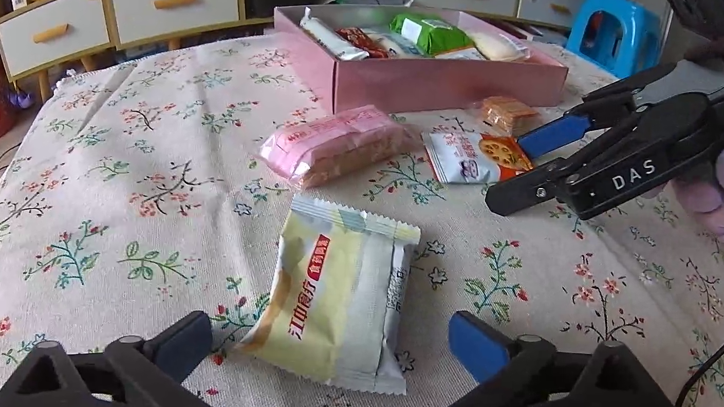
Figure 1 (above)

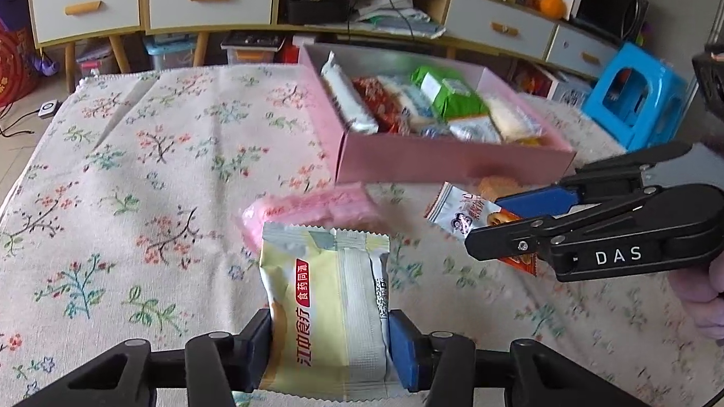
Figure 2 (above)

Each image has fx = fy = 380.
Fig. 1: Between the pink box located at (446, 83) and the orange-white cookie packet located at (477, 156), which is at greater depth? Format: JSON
{"value": "pink box"}
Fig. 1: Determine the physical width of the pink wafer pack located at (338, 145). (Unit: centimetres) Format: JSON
{"value_cm": 3.6}
